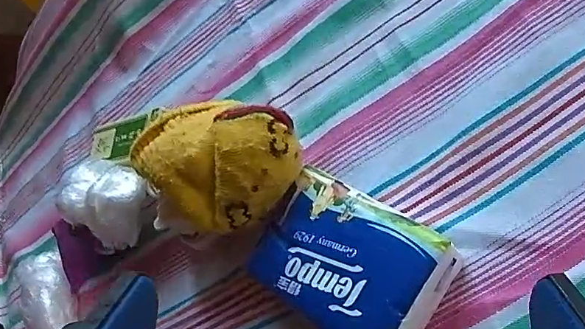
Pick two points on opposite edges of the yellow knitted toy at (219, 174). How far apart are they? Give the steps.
Real size ~ 5.9 cm
Edges: (202, 102), (233, 230)
Size in the image = sqrt((233 - 202)**2 + (230 - 102)**2) = 132 px
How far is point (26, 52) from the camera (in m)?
0.438
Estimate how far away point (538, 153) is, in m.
0.170
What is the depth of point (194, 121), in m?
0.192
